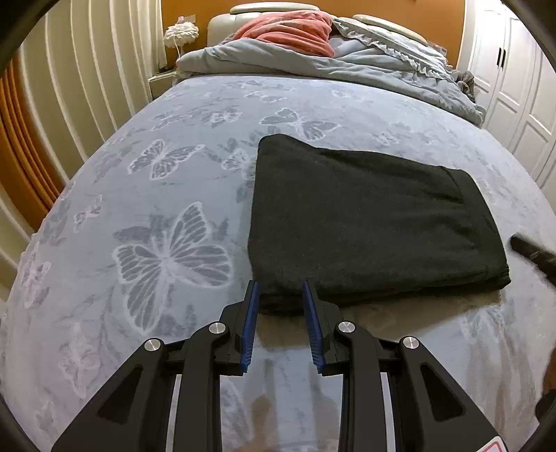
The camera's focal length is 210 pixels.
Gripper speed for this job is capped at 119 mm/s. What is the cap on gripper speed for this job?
The gripper speed is capped at 119 mm/s.
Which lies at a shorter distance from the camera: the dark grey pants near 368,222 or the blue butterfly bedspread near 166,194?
dark grey pants
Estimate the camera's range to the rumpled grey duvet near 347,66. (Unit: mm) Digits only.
721
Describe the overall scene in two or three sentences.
A bed with a pale, butterfly-patterned cover fills most of the view, with a dark piece of folded clothing lying on it. Rumpled grey and reddish fabrics are bunched at the far end, in front of an orange wall. Black gripper fingers reach in from the bottom of the picture.
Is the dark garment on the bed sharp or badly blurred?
Fairly sharp
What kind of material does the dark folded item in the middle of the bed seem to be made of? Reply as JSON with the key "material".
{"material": "fabric"}
